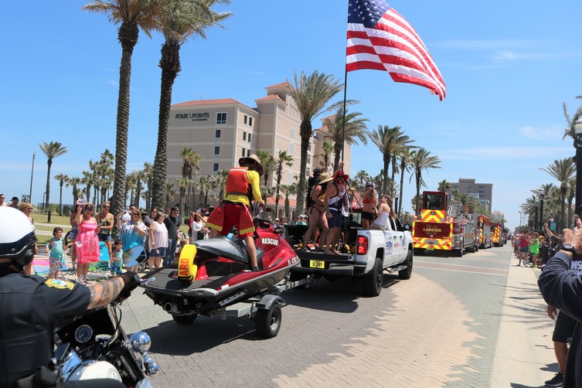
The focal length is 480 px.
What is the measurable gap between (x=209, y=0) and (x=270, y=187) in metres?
54.9

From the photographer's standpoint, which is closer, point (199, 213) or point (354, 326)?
point (354, 326)

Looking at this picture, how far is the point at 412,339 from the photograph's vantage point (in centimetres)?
723

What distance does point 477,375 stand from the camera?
5791 mm

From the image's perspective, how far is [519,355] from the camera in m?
6.82

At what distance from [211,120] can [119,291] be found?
7588 cm

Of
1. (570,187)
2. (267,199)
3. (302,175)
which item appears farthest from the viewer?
(267,199)

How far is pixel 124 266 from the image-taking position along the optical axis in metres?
11.6

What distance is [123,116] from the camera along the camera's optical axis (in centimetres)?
1789

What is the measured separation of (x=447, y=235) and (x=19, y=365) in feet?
87.4

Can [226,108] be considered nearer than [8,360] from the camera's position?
No

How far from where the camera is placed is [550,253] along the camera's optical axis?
1535 cm

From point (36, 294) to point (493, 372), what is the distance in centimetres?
558

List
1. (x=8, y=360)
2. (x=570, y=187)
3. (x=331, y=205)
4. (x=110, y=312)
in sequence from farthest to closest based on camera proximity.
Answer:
(x=570, y=187), (x=331, y=205), (x=110, y=312), (x=8, y=360)

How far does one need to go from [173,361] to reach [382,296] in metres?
6.14

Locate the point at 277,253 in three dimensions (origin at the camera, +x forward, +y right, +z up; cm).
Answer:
(743, -22, -93)

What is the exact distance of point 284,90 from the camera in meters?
78.7

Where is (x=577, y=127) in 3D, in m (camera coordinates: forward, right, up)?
(11.68, 6.92, 1.60)

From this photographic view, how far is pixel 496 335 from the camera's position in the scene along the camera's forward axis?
7883 mm

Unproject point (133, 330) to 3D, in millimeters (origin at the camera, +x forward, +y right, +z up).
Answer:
(6745, -2233, -1931)

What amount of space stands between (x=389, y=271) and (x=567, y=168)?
44.1 meters

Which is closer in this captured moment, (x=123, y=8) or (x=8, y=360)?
(x=8, y=360)

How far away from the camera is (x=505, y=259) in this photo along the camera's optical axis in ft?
93.7
